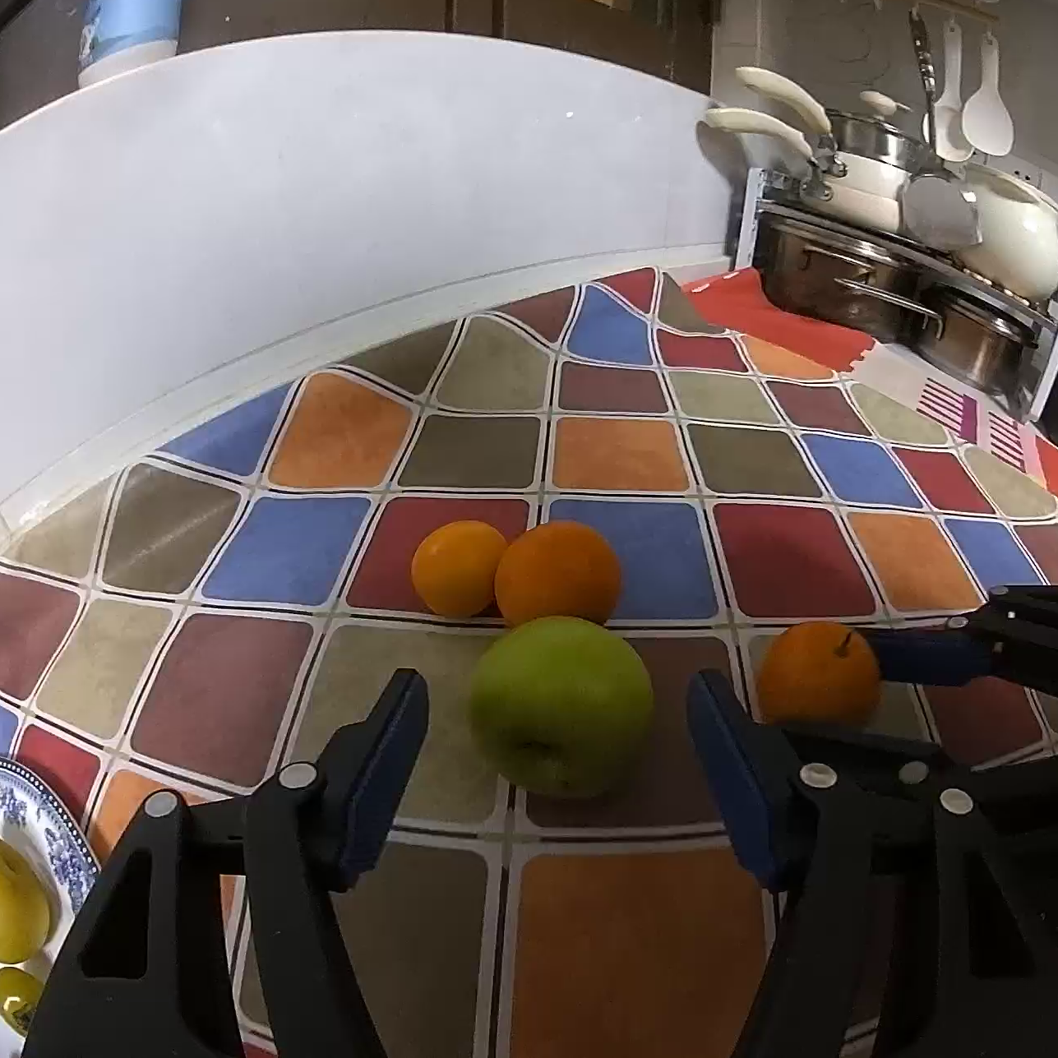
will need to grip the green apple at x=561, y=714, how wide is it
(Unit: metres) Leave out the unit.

0.046

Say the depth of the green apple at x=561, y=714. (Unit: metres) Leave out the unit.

0.112

